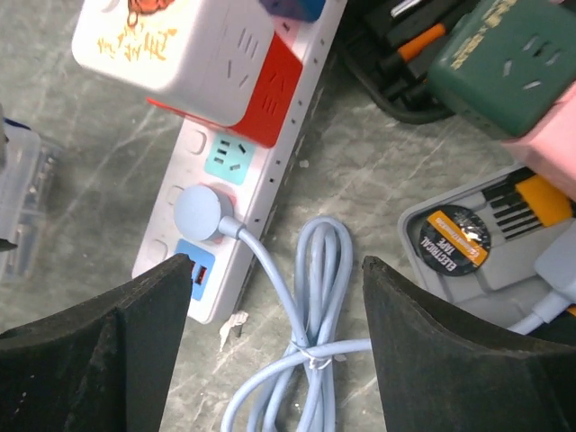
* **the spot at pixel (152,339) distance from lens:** 0.108 m
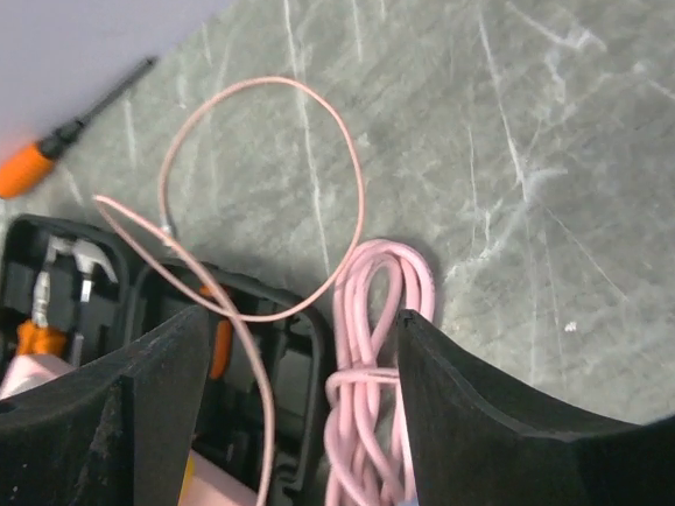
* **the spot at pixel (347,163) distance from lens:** 0.302 m
